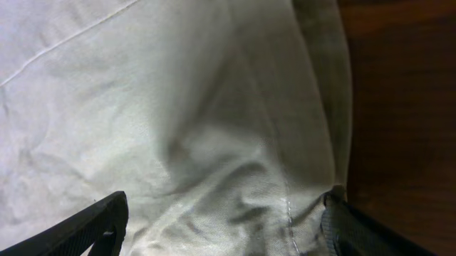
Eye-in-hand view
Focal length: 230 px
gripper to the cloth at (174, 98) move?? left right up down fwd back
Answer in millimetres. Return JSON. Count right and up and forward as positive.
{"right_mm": -24, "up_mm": 38, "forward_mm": 31}
